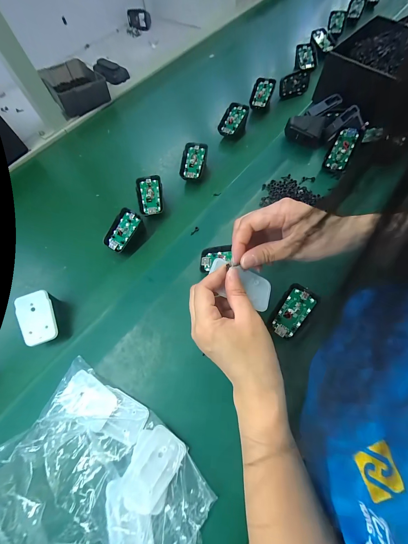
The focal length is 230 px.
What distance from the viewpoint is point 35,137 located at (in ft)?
1.666

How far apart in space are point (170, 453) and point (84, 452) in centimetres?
10.3

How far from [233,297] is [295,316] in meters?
0.124

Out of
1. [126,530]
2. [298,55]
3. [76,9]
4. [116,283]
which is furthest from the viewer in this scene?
[76,9]

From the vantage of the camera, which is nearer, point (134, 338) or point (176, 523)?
point (176, 523)

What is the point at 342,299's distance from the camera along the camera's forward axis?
284 millimetres

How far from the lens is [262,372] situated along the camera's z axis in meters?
0.187

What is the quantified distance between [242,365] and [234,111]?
49.6 centimetres

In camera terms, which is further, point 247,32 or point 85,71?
point 247,32

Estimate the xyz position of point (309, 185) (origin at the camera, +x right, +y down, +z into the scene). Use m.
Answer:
(0.191, -0.158, 0.417)

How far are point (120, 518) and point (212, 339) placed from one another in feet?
0.684

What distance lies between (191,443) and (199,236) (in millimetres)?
281

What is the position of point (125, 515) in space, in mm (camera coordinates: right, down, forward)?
(-77, 241, 227)

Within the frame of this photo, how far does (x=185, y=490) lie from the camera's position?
24.1cm

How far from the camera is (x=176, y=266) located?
0.368 m

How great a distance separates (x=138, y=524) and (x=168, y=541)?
3.3 centimetres

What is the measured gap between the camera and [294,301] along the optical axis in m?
0.298

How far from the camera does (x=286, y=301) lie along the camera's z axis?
0.987 feet

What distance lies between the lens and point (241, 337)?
0.190m

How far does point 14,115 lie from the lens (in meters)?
0.564

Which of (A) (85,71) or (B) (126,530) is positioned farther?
(A) (85,71)

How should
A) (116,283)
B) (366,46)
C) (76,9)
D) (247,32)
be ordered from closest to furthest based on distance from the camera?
(116,283), (366,46), (247,32), (76,9)

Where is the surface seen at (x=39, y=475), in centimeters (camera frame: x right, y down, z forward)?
(-17.9, 22.2, 25.0)
